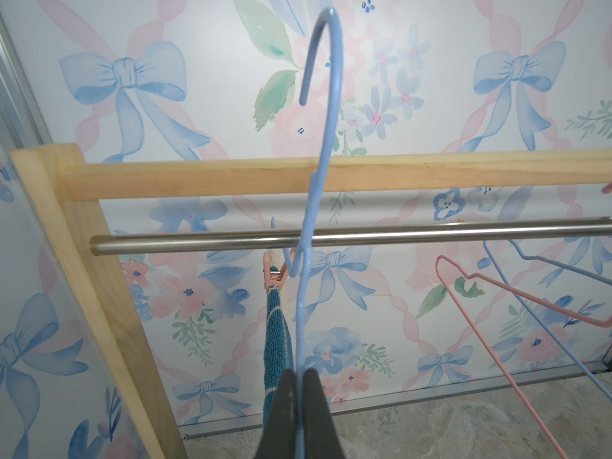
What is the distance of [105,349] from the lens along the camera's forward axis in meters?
0.145

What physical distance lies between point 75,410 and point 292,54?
57.0 cm

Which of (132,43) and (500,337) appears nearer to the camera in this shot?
(132,43)

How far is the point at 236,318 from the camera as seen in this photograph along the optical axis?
49.2 cm

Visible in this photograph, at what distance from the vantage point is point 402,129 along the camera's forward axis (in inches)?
16.09

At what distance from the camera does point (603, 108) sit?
44.9 centimetres

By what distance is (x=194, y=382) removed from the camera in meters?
0.539

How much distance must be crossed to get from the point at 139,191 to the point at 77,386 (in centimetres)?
43.9

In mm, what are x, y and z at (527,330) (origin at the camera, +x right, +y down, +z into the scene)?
(554, 237, 652)

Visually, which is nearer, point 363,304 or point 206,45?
point 206,45

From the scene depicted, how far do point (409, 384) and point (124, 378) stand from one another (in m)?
0.686

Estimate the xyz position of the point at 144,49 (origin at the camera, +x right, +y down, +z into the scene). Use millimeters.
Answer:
(-199, -206, 313)

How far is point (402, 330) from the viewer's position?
0.579 m

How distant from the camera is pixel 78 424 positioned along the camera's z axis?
36.8cm

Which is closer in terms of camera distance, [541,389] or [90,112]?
[90,112]

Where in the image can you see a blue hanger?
(327, 145)

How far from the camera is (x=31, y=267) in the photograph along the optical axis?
31.8cm

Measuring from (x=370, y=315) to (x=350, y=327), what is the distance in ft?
0.164
